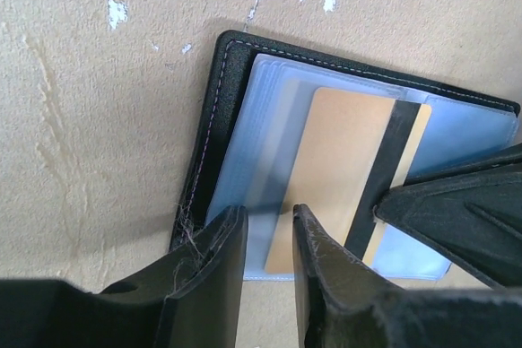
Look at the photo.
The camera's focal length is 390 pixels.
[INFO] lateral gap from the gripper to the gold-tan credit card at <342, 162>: 3.0 cm to the right.
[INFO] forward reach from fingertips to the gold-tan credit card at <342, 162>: 2.1 cm.
